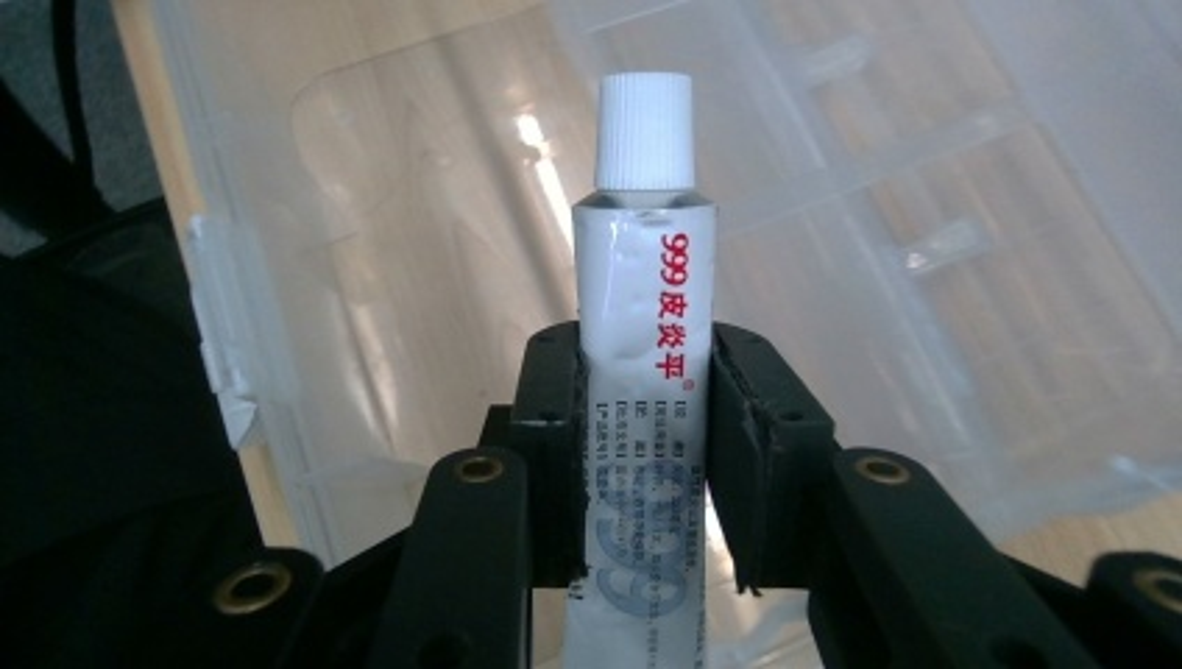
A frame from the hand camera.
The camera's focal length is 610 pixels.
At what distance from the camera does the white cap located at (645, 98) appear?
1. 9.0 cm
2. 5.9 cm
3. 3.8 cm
1.
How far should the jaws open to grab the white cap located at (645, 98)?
1.4 cm
